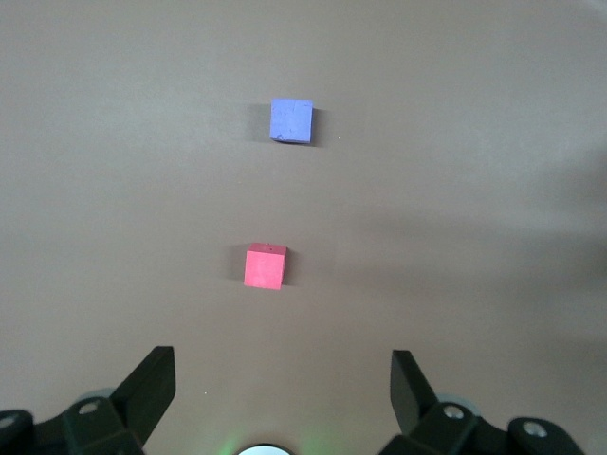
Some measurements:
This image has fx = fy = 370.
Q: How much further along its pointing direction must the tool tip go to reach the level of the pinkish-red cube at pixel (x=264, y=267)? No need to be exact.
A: 0.43m.
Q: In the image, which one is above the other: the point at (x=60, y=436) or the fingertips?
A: The fingertips.
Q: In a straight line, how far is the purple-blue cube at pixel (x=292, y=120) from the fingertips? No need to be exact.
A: 0.45m.
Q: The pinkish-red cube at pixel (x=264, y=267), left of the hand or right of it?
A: Left.
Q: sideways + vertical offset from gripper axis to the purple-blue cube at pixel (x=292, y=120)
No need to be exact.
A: Left: 0.01m, then up: 0.19m.
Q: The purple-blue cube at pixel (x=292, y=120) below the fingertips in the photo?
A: No.
